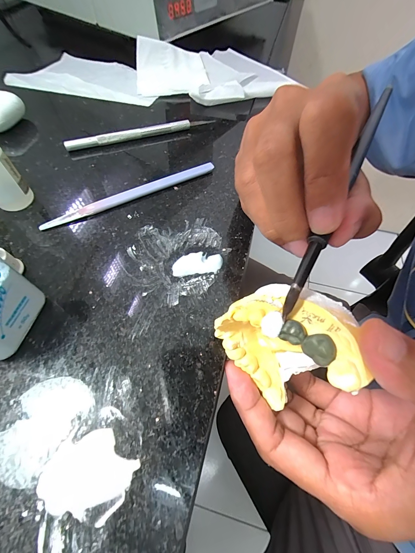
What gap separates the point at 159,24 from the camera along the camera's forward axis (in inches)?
12.99

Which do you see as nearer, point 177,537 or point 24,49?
point 177,537

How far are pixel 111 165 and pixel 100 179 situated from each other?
0.02 m

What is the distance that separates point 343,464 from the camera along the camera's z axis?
0.364 feet

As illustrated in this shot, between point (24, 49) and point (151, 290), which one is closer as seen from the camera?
point (151, 290)

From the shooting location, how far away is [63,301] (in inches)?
5.78

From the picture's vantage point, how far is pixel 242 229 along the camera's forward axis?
0.18 m

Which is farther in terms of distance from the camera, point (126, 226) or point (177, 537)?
point (126, 226)

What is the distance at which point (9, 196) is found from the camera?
17.5cm

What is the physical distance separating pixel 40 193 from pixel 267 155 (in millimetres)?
179

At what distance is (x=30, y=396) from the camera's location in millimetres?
120

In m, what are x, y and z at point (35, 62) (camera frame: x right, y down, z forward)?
(-0.368, -0.460, 0.529)

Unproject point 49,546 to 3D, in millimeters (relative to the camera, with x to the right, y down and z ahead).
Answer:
(-60, 103, 94)

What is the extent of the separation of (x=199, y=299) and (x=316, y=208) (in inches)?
3.16

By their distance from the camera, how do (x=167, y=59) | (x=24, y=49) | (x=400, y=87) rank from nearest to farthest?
(x=400, y=87), (x=167, y=59), (x=24, y=49)

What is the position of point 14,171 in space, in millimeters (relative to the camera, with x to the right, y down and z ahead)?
(-132, -72, 168)

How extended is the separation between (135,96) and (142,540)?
0.41 metres

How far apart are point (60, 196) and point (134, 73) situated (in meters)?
0.28

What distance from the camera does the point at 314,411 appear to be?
0.15 m

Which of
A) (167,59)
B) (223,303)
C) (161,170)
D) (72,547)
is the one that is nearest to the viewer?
(72,547)

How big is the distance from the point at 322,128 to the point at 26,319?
0.16 metres

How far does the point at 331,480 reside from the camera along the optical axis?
0.351 ft

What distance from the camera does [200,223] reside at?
0.18 meters
